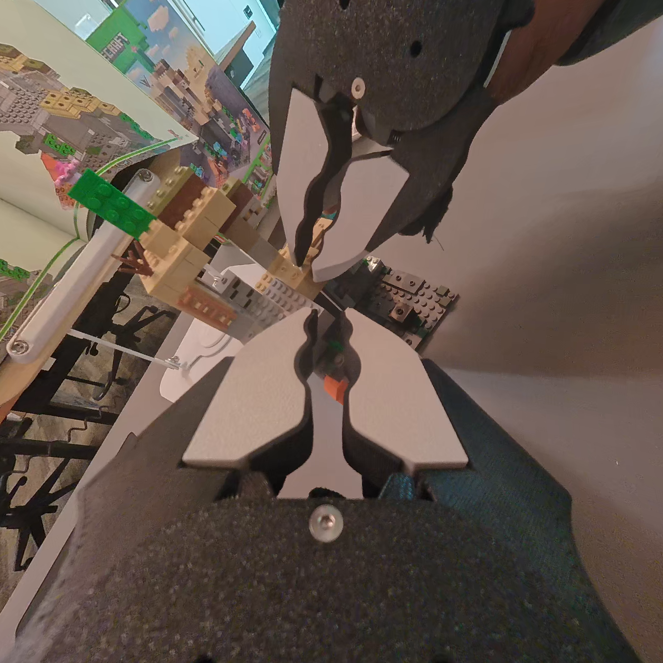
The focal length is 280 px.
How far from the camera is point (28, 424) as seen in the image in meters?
2.655

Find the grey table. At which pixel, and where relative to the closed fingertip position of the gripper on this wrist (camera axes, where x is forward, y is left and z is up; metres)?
[538, 251], offset (0.067, -0.158, 0.051)

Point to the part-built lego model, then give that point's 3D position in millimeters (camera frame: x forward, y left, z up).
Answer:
(272, 305), at (196, 42, 19)

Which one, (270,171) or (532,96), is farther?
(270,171)

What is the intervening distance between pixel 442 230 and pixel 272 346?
235mm

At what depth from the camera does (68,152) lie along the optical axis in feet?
0.745

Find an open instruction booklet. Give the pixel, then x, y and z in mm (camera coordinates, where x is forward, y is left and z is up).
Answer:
[53, 107], at (232, 232, 187)

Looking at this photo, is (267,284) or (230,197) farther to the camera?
(267,284)

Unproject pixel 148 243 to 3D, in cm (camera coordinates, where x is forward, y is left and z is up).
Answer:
(14.0, 9.3, 4.4)

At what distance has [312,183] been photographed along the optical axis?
0.460ft

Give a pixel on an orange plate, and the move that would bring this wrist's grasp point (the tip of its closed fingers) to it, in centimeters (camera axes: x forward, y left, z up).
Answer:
(335, 389), offset (3.6, -0.4, -4.7)

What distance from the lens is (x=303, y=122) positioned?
126 millimetres

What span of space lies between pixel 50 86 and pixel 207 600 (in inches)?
15.25

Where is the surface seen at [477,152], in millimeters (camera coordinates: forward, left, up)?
(289, -151, 186)

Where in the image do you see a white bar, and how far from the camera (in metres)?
(71, 287), 0.247 metres

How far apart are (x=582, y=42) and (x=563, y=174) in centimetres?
13.5

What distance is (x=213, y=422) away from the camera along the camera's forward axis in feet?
0.234

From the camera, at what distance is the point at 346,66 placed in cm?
10.2

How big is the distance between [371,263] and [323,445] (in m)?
0.173

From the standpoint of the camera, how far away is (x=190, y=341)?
0.422 metres

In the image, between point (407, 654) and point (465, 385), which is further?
point (465, 385)

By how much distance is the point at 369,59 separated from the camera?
97 millimetres
